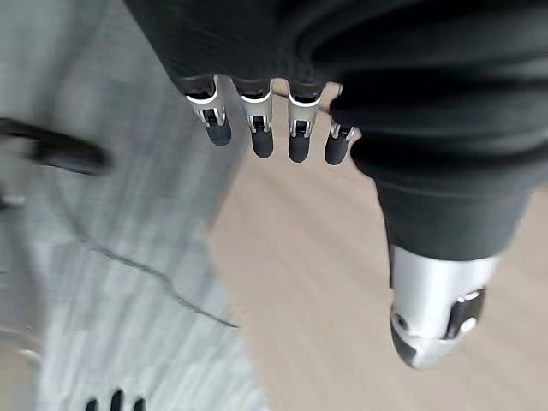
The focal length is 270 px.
Input: Distance of pixel (264,91) relative to pixel (127,73)?
[a] 952 millimeters
[b] 269 millimeters
[c] 1790 millimeters
[d] 506 millimeters
Output: d
Input: Pixel (292,299) and pixel (180,177): which one is nearer to the camera?
[a] pixel (292,299)
[b] pixel (180,177)
Output: a
Input: Report the depth value at pixel (346,286).
[a] 94 millimeters
[b] 338 millimeters
[c] 145 millimeters
[d] 221 millimeters
Output: b
Input: Along the viewing direction, how far away is pixel (264,91)?
[a] 86 millimeters
[b] 136 millimeters
Output: b
Input: how far is it pixel (194,368) to pixel (163,336)
[a] 247 millimeters
[b] 149 millimeters
Output: a
Input: Determine whether pixel (163,336) is located at a distance greater than 500 millimeters from the camera.
[a] Yes
[b] No
Output: a
